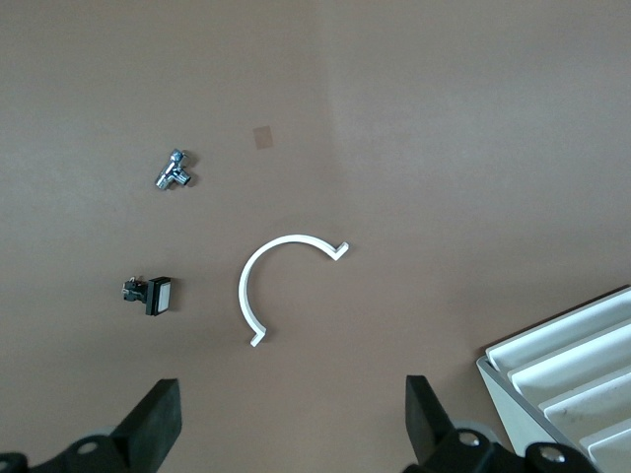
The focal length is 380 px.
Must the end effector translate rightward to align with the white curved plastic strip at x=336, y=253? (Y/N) Y
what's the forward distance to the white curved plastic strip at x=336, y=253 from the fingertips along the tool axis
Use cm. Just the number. 37.5
